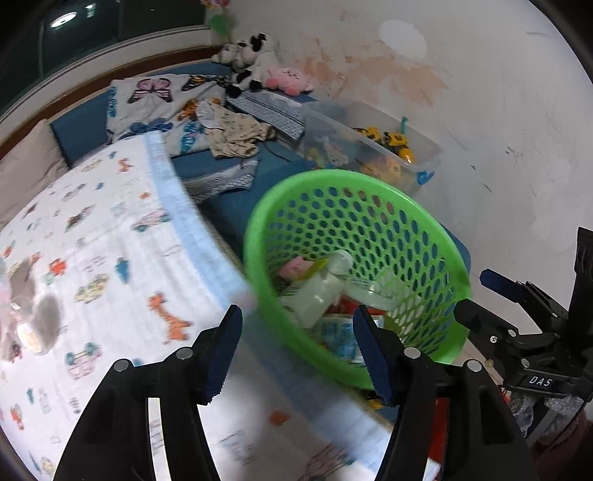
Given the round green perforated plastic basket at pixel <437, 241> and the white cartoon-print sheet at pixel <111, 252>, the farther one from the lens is the round green perforated plastic basket.
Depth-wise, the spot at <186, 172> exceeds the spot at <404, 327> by 439 mm.
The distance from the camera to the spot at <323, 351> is 152 mm.
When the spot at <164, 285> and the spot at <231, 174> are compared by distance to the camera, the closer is the spot at <164, 285>.
